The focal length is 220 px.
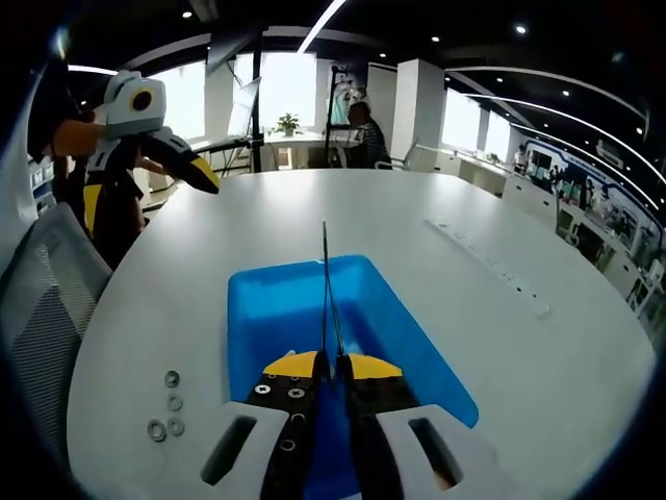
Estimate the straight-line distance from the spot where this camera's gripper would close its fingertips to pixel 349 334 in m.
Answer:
0.061

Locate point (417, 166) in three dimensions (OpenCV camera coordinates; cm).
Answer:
(130.7, -139.0, 308.4)

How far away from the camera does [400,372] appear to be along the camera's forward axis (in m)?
0.082

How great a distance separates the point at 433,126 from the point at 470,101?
5.723 feet

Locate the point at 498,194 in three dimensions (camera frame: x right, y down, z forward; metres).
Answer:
(2.410, -0.885, 2.474)

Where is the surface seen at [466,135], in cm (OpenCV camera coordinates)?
(306.5, -275.4, 387.8)

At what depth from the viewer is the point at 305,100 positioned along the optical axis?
10.598 ft

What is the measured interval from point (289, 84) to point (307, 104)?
1.721 ft

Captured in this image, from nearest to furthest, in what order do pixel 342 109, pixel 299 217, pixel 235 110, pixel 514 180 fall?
pixel 299 217
pixel 235 110
pixel 342 109
pixel 514 180

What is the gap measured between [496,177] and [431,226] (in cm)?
306.0

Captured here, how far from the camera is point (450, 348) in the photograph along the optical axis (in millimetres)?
173

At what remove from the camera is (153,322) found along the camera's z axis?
0.165 meters

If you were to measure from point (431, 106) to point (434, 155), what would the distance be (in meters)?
1.262

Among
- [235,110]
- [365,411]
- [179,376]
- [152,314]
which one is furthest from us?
[235,110]

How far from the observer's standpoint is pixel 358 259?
0.198m

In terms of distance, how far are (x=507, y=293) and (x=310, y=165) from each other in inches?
111.61

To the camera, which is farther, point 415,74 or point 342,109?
point 415,74

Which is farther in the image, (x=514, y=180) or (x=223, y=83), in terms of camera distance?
(x=223, y=83)

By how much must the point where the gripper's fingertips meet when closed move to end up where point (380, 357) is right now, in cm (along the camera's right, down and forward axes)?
(3.3, 2.3, 3.8)

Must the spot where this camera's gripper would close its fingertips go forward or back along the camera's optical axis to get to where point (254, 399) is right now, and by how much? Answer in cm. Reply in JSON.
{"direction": "back", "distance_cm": 6.5}

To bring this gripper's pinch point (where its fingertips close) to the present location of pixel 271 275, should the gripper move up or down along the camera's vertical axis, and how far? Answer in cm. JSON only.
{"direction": "up", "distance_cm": 4.5}

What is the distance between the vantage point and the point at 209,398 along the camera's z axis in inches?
4.71

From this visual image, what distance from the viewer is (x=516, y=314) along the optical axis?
0.204 meters

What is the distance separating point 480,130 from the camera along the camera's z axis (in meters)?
3.879

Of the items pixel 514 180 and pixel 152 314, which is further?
pixel 514 180

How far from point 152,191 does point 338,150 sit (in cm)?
330.8

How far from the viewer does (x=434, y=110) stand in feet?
10.629
